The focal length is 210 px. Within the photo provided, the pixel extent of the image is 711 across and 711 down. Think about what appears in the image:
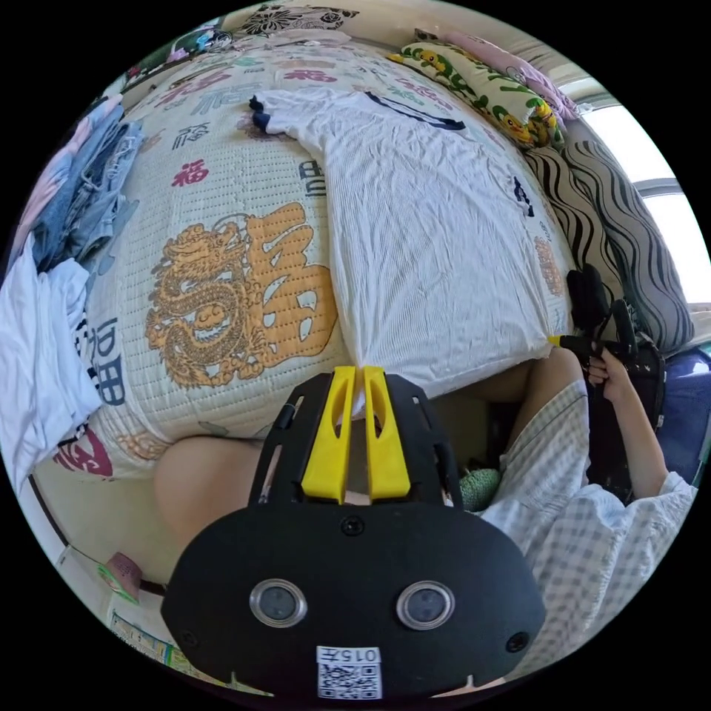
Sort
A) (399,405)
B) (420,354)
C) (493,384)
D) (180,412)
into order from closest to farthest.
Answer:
1. (399,405)
2. (180,412)
3. (420,354)
4. (493,384)

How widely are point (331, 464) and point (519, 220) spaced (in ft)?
1.761

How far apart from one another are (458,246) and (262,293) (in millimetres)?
237

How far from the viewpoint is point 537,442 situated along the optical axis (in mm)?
245

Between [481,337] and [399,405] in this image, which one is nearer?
[399,405]

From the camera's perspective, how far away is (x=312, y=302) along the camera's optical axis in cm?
16.7

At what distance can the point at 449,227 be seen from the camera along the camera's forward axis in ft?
0.722

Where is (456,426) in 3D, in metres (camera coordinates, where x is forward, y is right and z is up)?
(0.822, 0.430, -0.276)

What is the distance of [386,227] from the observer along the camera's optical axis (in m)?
0.190

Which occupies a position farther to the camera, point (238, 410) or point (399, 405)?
point (238, 410)

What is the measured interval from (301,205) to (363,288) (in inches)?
4.14

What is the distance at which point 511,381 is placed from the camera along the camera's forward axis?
414 millimetres

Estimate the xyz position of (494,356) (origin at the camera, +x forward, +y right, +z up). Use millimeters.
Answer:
(263, 197, 9)

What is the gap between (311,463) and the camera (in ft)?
0.223

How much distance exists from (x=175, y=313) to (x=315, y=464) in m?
0.165

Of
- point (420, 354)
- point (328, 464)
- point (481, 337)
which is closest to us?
point (328, 464)

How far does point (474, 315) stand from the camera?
23.2 cm

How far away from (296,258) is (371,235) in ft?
0.260

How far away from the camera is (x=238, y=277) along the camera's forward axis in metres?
0.148

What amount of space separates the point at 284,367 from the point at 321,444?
0.099 metres

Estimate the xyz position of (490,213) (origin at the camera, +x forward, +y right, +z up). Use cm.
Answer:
(25.5, 22.5, 25.2)

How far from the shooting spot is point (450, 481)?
6.1cm

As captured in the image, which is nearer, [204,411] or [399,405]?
[399,405]
